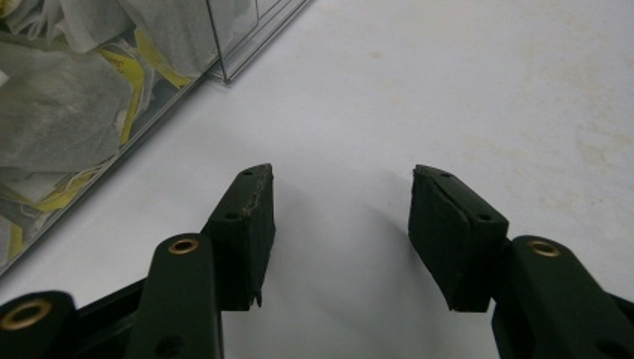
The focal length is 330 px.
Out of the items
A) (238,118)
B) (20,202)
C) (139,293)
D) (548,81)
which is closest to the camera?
(139,293)

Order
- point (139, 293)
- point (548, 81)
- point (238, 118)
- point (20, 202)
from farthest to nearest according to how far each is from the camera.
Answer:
point (548, 81) > point (238, 118) > point (20, 202) > point (139, 293)

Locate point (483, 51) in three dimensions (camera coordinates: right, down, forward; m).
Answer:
(0.085, -0.065, 0.165)

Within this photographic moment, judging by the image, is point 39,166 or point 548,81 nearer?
point 39,166

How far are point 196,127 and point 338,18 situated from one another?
0.099 m

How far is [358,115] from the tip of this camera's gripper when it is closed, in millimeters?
44

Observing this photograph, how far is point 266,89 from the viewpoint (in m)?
0.145

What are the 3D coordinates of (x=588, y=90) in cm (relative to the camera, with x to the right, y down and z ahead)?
(13.0, -4.2, 15.4)

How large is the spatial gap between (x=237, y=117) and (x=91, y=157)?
5.4 cm

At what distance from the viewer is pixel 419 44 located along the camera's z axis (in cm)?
16.6

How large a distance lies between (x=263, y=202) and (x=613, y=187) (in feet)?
0.445

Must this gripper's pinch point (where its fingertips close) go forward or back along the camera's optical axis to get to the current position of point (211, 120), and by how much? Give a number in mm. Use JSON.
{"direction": "forward", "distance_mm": 21}

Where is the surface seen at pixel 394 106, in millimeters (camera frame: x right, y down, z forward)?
(34, -32, 143)

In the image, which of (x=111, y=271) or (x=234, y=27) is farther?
(x=234, y=27)

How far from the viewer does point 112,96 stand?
103 mm

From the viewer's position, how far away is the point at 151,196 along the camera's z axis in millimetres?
115

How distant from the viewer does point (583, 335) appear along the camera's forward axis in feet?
0.149

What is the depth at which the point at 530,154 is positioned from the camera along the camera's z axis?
13.2 cm

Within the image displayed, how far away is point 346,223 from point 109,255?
0.078 m

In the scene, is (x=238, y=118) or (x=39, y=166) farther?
(x=238, y=118)

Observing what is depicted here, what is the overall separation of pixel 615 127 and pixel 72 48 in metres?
0.206

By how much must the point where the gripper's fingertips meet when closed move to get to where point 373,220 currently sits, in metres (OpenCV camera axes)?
(0.011, 0.008, 0.002)

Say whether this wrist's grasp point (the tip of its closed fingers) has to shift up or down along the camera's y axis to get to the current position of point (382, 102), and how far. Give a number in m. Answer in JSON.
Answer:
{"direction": "up", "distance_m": 0.040}

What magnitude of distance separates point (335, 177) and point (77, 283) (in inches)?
3.29

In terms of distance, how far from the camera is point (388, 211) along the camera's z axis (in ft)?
0.381

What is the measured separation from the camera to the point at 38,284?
94mm

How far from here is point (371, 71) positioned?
15.4 centimetres
